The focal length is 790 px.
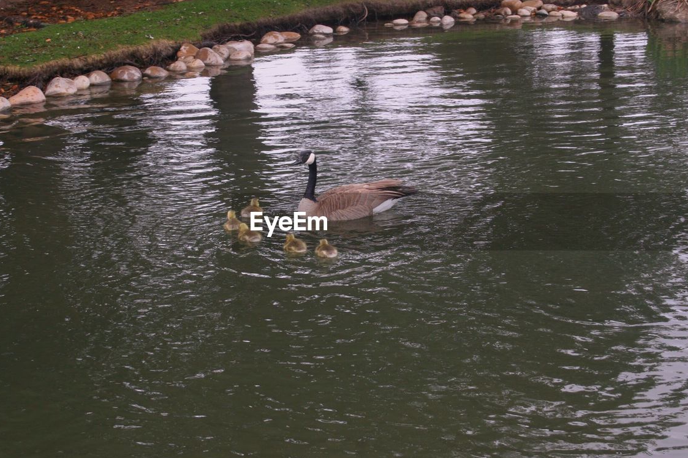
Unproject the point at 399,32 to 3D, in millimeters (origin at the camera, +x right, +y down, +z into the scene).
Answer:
(1888, -6649, 26769)

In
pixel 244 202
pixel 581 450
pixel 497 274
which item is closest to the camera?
pixel 581 450

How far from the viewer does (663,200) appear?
34.2ft

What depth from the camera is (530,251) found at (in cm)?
920

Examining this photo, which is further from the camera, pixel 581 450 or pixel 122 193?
pixel 122 193

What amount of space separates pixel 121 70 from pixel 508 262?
1537 centimetres

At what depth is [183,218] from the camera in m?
10.8

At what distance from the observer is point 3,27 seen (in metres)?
23.5

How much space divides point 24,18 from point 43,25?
1.22 m

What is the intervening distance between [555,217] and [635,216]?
0.97 metres

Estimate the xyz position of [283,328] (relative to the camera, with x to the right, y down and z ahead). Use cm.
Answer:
(-60, 98, 783)

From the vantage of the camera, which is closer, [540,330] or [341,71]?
[540,330]

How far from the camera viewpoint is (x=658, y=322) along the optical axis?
7.47 meters

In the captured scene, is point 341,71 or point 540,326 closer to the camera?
point 540,326

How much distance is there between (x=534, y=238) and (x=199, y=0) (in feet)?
67.6

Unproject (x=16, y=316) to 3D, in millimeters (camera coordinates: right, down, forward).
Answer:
(-3472, 924, 8431)

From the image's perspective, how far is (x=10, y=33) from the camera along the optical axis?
22698mm

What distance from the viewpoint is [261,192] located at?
11.9 meters

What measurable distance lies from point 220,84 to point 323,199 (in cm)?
1058

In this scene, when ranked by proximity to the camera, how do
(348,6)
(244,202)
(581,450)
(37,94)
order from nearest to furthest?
1. (581,450)
2. (244,202)
3. (37,94)
4. (348,6)

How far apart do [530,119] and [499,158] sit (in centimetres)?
259

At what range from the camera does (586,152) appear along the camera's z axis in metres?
12.6

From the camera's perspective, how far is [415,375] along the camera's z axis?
692 cm
